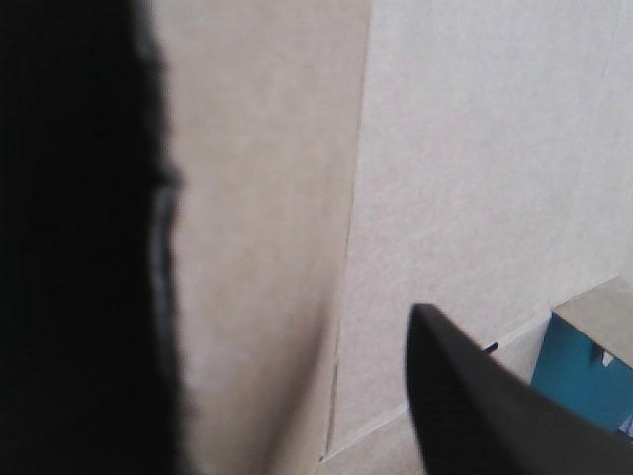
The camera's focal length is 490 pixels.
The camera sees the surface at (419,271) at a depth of 179 mm.
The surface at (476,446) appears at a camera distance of 76 mm.
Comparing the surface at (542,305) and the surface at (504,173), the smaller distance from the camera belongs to the surface at (504,173).
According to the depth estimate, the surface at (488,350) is 238 mm from the camera.
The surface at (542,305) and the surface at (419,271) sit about 129 mm from each other.
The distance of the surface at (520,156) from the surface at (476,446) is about 163 mm.
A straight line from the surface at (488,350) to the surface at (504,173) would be 89 mm long.
